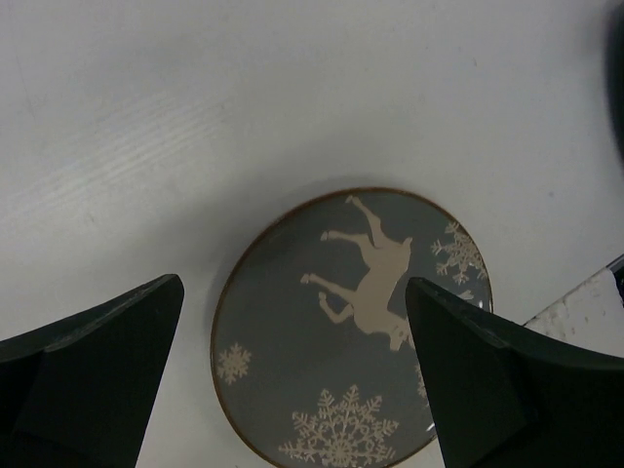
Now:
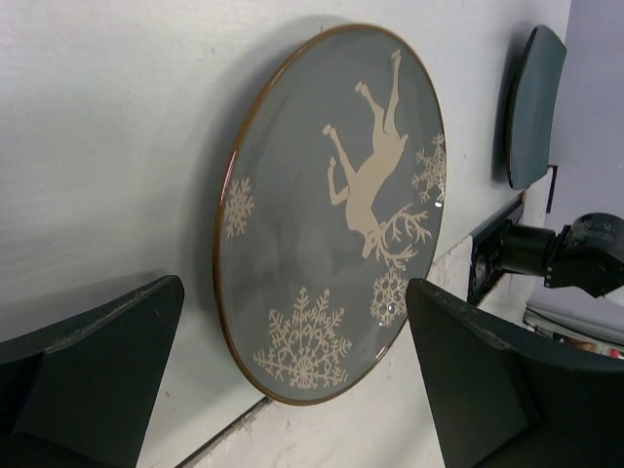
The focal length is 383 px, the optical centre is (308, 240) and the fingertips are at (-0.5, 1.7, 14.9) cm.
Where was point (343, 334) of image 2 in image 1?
[386, 417]
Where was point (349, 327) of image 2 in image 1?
[392, 409]
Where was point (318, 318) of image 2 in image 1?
[350, 408]
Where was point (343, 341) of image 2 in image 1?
[387, 422]
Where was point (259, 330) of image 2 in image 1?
[283, 429]
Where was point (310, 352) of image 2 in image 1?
[346, 436]
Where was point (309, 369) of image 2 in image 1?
[347, 449]
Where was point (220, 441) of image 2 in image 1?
out of view
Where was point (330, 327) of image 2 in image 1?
[366, 413]
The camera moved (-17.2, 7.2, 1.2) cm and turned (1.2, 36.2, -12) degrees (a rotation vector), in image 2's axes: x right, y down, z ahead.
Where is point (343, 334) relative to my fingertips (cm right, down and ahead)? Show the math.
In image 1: (386, 417)
Lens distortion: small
With the camera's turn undone = (386, 417) rotated by (-1.2, -36.2, 12) degrees = (86, 434)
Parallax in x = 86 − 343 = -257 px
Pixels from centre = 86 − 308 = -222 px
Depth = (focal length × move right − pixels from centre × move ahead) / parallax = (383 × (-17.2) − (-222) × 1.2) / (-257) = (-6587.6 − (-266.4)) / (-257) = -6321.2 / (-257) = 24.6 cm
Right of the camera = (x − centre x) × depth / focal length = (343 − 308) × 24.6 / 383 = 2.2 cm
Down from the camera = (y − centre y) × depth / focal length = (334 − 240) × 24.6 / 383 = 6.0 cm
Offset = (right, down, depth) − fingertips = (2.2, 6.0, 24.6) − (-0.5, 1.7, 14.9) = (2.7, 4.3, 9.7) cm
Would closing now pinch that exact spot? no
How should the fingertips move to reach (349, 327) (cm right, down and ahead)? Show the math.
In image 1: (392, 409)
Lens distortion: small
With the camera's turn undone = (392, 409) rotated by (-1.2, -36.2, 12) degrees = (96, 424)
Parallax in x = 96 − 349 = -253 px
Pixels from centre = 96 − 308 = -212 px
Depth = (focal length × move right − pixels from centre × move ahead) / parallax = (383 × (-17.2) − (-212) × 1.2) / (-253) = (-6587.6 − (-254.4)) / (-253) = -6333.2 / (-253) = 25.0 cm
Right of the camera = (x − centre x) × depth / focal length = (349 − 308) × 25.0 / 383 = 2.7 cm
Down from the camera = (y − centre y) × depth / focal length = (327 − 240) × 25.0 / 383 = 5.7 cm
Offset = (right, down, depth) − fingertips = (2.7, 5.7, 25.0) − (-0.5, 1.7, 14.9) = (3.2, 4.0, 10.1) cm
Would closing now pinch that exact spot? no
